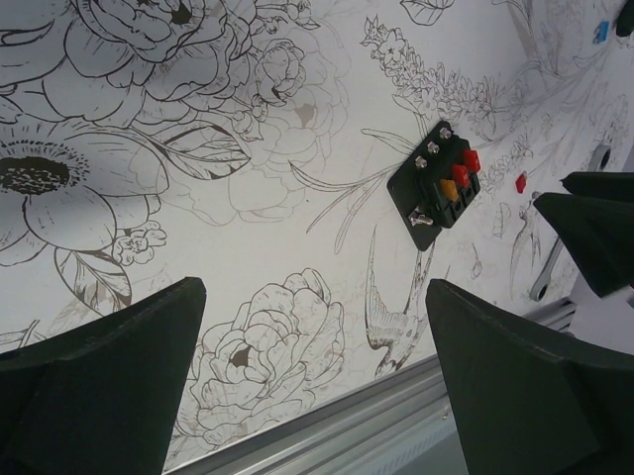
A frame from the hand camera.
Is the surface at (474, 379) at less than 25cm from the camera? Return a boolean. True
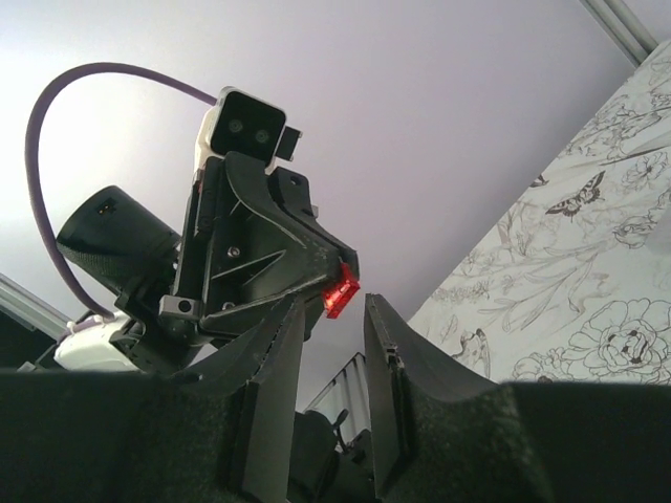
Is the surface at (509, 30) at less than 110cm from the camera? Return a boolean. True
